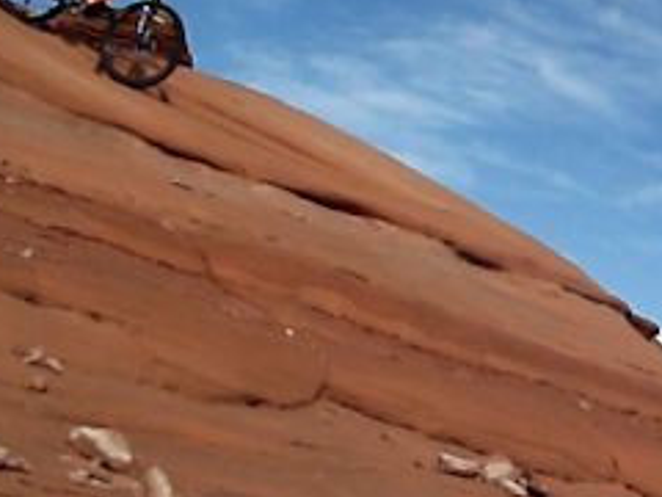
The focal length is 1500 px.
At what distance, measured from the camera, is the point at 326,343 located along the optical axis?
1258 centimetres

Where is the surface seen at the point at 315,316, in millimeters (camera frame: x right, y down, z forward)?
(-122, 575, 12926)

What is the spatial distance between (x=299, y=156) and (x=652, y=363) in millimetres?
4759

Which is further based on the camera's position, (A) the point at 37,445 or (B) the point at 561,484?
(B) the point at 561,484

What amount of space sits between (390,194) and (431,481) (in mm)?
6614

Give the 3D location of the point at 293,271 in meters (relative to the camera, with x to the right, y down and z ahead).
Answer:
(-0.32, 0.20, 13.28)

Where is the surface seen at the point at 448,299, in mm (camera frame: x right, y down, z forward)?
(1163, 508, 14880)

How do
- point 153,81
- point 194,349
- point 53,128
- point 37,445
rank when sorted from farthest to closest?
point 153,81
point 53,128
point 194,349
point 37,445

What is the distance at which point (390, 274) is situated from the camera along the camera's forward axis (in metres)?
14.6

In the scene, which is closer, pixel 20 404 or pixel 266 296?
pixel 20 404

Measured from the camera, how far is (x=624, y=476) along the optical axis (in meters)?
13.7

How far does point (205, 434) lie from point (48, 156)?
11.4ft

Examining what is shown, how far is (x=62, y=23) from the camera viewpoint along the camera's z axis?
1683 cm

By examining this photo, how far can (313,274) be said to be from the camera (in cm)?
1344

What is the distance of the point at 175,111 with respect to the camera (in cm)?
1574

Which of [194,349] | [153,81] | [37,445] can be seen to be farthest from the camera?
[153,81]

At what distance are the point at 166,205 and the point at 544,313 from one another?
556 cm

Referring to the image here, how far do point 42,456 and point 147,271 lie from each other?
10.8ft

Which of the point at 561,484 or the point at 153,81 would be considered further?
the point at 153,81

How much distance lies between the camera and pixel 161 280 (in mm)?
11794

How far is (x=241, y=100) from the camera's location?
18471 millimetres

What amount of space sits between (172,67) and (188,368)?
238 inches

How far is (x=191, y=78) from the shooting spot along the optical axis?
18074 mm
